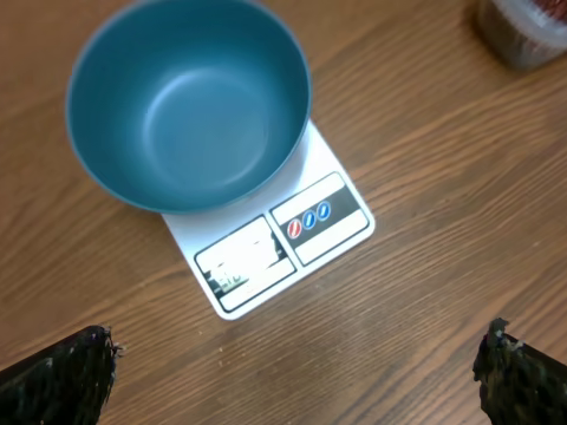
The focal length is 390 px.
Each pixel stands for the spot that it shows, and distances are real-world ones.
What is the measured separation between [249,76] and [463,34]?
0.223 meters

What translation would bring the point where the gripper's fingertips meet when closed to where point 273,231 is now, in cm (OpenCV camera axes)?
(-1.1, -1.8, 22.6)

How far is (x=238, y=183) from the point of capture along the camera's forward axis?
0.317 meters

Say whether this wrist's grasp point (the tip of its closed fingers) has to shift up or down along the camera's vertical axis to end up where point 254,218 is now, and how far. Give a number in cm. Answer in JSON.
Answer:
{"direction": "up", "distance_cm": 2.8}

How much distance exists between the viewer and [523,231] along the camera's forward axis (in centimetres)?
32.9

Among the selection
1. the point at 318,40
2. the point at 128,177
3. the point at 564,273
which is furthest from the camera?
the point at 318,40

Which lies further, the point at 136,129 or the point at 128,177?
the point at 136,129

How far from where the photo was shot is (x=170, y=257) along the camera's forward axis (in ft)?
1.122

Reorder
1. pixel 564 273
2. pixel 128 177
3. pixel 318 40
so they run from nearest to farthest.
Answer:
pixel 128 177
pixel 564 273
pixel 318 40

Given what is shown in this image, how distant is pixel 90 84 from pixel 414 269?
292 mm

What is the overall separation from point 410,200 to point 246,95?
172 millimetres

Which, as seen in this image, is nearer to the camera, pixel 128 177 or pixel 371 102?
pixel 128 177

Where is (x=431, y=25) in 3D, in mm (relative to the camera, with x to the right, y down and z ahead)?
(150, -190, 380)

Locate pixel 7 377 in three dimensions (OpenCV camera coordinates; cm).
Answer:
(-4.8, 2.9, 6.8)

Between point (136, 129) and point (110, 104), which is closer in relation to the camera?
point (110, 104)

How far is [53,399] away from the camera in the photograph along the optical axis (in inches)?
3.05

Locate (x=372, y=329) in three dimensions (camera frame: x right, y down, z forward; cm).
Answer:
(7.5, 9.8, 31.8)

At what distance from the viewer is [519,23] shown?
0.993ft

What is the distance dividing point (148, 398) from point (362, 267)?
20.7cm

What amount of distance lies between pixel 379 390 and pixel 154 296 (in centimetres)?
20.5

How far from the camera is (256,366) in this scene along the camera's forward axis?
0.317 metres

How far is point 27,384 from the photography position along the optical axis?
70 millimetres

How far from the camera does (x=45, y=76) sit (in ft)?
1.288

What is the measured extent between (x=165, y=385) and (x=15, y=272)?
169 mm

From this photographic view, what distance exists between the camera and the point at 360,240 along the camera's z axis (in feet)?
1.056

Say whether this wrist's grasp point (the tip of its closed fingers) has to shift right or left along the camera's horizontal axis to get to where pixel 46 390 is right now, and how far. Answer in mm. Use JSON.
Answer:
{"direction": "left", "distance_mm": 49}

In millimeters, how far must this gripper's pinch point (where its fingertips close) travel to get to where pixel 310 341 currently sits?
237
